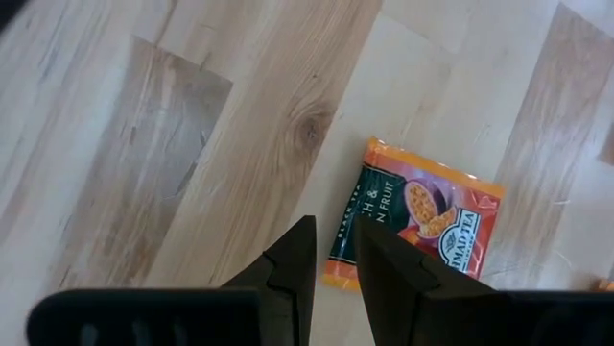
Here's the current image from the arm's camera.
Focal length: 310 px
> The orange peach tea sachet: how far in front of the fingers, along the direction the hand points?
3 cm
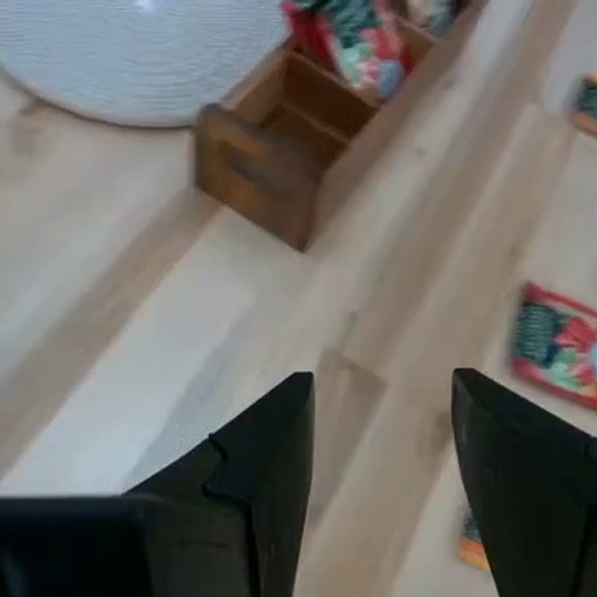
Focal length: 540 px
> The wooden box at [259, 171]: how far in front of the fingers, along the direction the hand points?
18 cm
